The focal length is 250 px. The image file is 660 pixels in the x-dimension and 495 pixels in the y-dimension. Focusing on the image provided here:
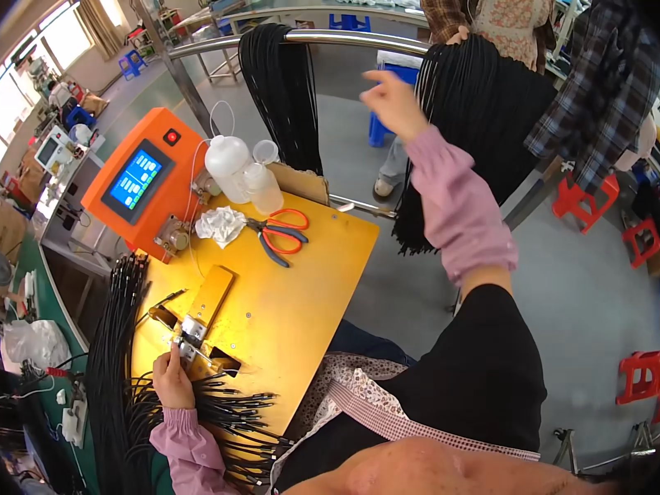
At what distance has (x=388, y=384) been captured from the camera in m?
0.23

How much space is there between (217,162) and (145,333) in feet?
1.21

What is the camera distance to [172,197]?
40.1cm

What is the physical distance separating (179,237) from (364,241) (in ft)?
1.10

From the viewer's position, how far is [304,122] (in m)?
0.74

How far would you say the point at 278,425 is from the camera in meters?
0.32

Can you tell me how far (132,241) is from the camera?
0.35 meters

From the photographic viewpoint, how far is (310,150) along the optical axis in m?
0.82

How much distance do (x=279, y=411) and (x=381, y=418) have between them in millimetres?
201

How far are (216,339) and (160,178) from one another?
301 mm

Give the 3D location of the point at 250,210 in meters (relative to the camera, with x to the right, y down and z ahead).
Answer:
(-0.154, -0.072, 0.471)

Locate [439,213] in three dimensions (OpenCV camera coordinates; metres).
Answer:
(0.130, -0.040, 0.282)

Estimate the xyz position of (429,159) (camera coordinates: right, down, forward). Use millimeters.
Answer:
(120, -105, 276)

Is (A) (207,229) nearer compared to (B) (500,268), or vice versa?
(B) (500,268)

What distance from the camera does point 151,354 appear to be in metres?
0.38

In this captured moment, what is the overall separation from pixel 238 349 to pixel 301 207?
0.912 ft

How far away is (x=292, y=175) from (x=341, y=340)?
1.345 ft

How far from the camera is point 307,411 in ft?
1.44

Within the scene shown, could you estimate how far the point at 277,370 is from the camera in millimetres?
355
